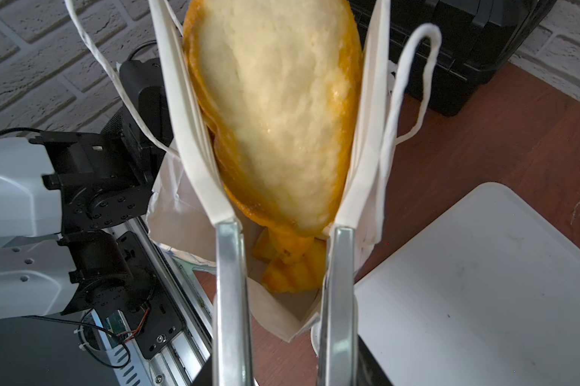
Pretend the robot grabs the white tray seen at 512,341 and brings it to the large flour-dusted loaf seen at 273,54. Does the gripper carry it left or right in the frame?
Left.
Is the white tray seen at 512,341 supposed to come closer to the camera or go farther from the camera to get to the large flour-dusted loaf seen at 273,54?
Closer.
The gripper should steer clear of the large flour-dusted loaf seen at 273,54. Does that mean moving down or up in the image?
Down.
